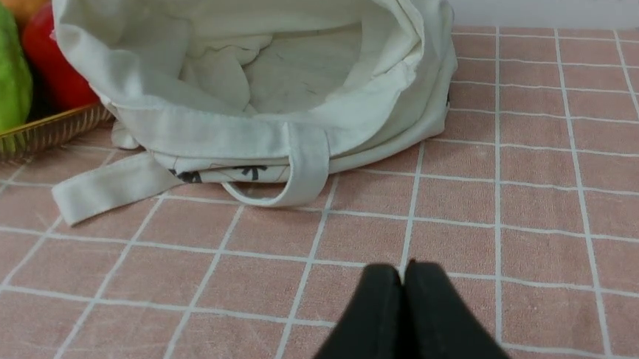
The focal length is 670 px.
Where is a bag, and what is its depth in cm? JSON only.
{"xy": [260, 49], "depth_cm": 50.6}
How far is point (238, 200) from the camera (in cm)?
38.5
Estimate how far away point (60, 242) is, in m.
0.361
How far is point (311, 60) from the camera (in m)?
0.502
